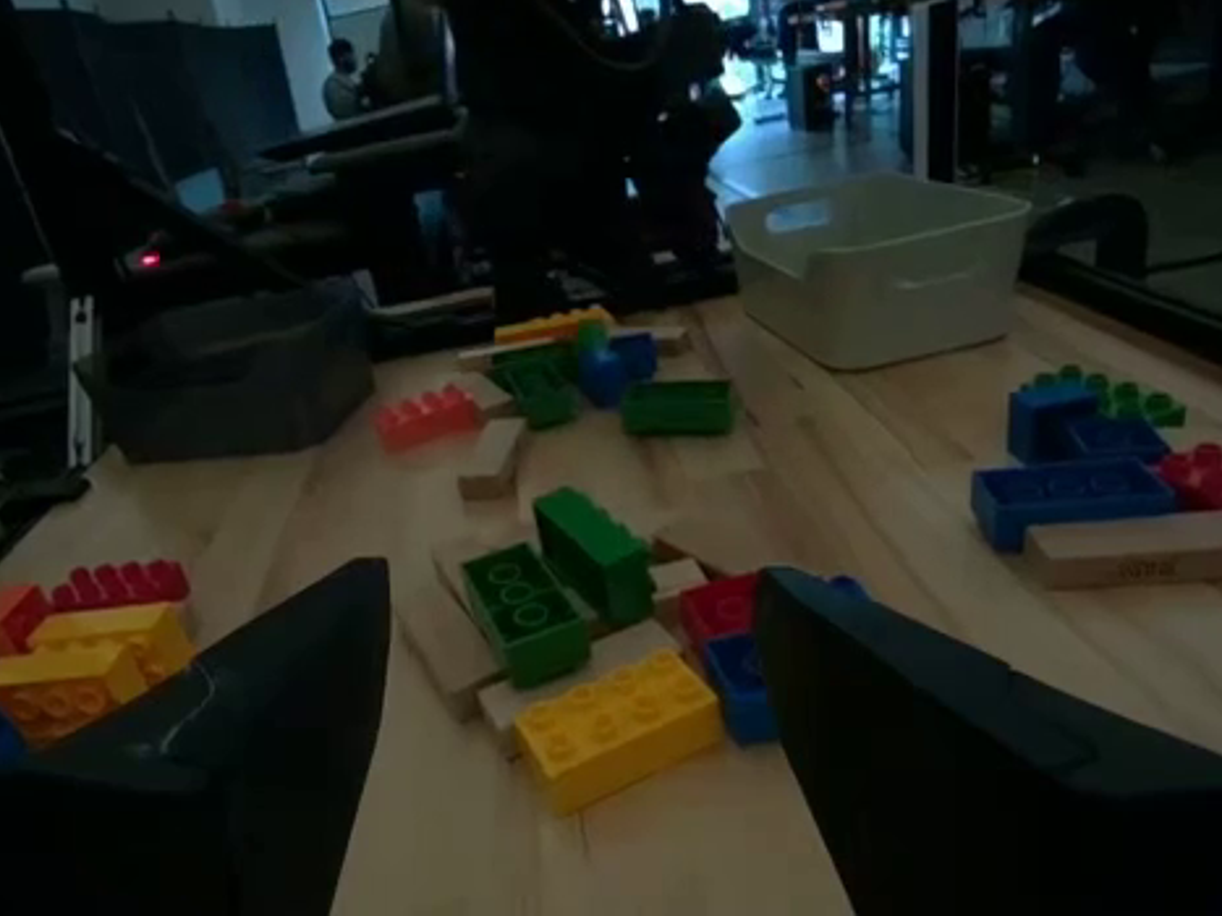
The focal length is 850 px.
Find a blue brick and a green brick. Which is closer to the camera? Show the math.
Blue brick: at (1045, 406), depth: about 39.4 cm
Green brick: at (532, 626), depth: about 30.9 cm
Depths: 30.9 < 39.4
Closer to the camera: green brick
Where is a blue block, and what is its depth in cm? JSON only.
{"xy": [1066, 493], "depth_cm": 34.6}
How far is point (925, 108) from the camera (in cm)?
347.3
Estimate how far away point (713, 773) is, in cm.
28.1
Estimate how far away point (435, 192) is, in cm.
106.6
